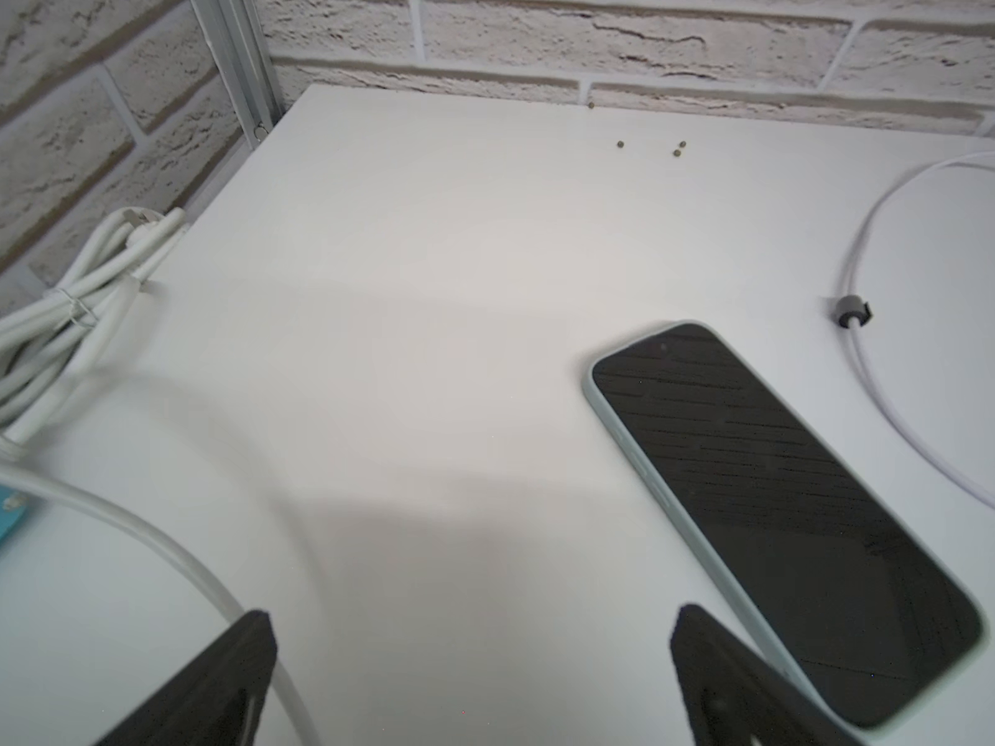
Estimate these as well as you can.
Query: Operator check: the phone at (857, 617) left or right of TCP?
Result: Right
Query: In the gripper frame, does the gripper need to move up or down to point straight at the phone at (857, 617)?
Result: Down
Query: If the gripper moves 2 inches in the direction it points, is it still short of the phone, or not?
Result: No
